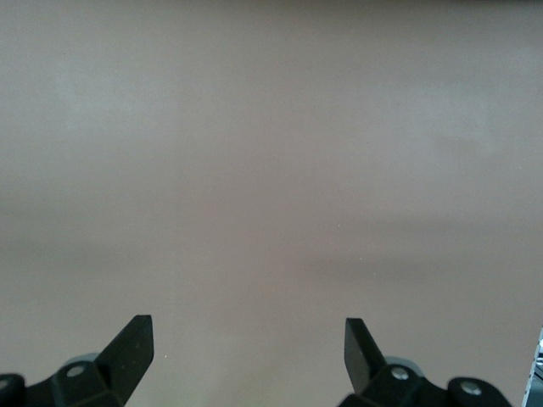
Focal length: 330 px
- How far off is the spot at pixel column 477, row 109 from whoever took this picture, in centimeters?
- 58.8 cm
- In terms of distance to the camera, which is greater: the spot at pixel column 205, row 363 or the spot at pixel column 112, row 132?
- the spot at pixel column 205, row 363
- Less than 100 cm from the camera: is that where the spot at pixel column 94, row 138 is? Reply YES or NO.
- YES
- Is the camera more than 100 cm away from the spot at pixel column 162, row 187? Reply YES or NO.
- NO
- How far off is the spot at pixel column 117, row 294 from whoever took this picture, in centimeters?
- 61.6 cm
- Please give distance of the spot at pixel column 386, row 101 from the spot at pixel column 162, row 187. Answer in centimeters.
- 42.5 cm
- Depth reading at the spot at pixel column 386, row 101, in centimeters?
- 57.7 cm
